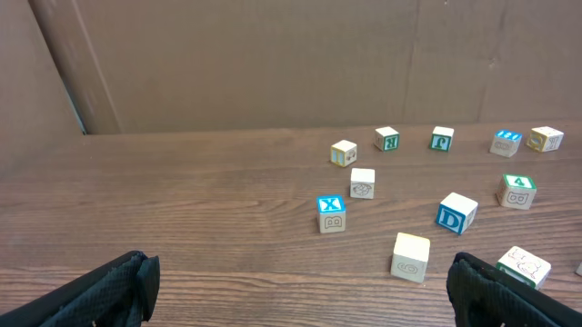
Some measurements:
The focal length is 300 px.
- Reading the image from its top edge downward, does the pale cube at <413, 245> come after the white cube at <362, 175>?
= yes
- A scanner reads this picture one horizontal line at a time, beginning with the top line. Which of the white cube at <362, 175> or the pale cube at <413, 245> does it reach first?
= the white cube
